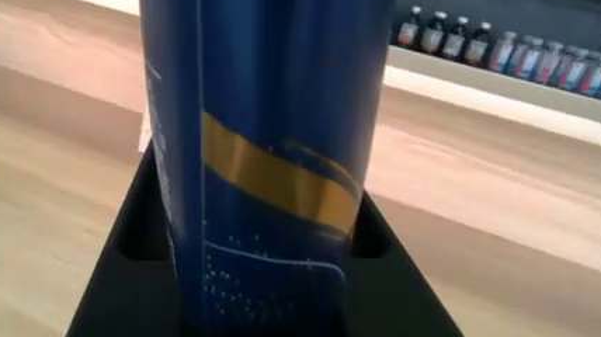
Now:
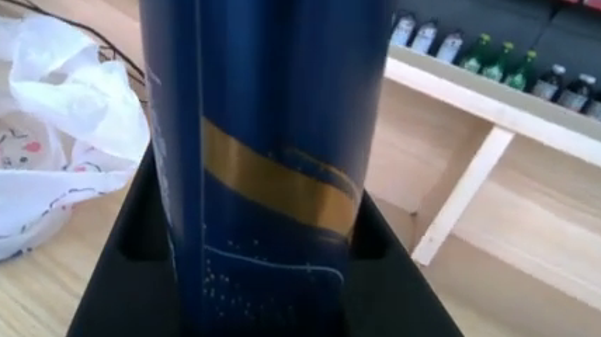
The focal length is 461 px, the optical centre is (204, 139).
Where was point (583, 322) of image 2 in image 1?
hidden
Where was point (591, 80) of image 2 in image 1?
[443, 16]
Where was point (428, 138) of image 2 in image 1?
hidden
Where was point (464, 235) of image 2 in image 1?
hidden
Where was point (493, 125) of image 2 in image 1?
hidden
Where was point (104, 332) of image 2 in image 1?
on the gripper
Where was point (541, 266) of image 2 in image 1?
hidden
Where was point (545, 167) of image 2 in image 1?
hidden
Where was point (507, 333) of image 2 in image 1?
hidden
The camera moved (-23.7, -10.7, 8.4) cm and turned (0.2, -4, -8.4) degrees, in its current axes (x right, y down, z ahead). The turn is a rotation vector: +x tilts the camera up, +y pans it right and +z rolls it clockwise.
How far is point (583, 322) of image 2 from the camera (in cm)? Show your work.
In image 1: hidden, so can't triangulate
Estimated depth: about 43.2 cm
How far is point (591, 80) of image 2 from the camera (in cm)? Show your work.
In image 1: (443, 16)
Lens distortion: small
Without the rotation = (443, 16) rotated by (-0.2, 4, 8.4) degrees = (501, 53)
Parallax in x = 501 - 591 = -90 px
Pixels from centre = 501 - 204 = 297 px
Depth = (focal length * move right - pixels from centre * move ahead) / parallax = (461 * (-23.7) - 297 * 8.4) / (-90) = (-10925.7 - 2494.8) / (-90) = -13420.5 / (-90) = 149.1 cm
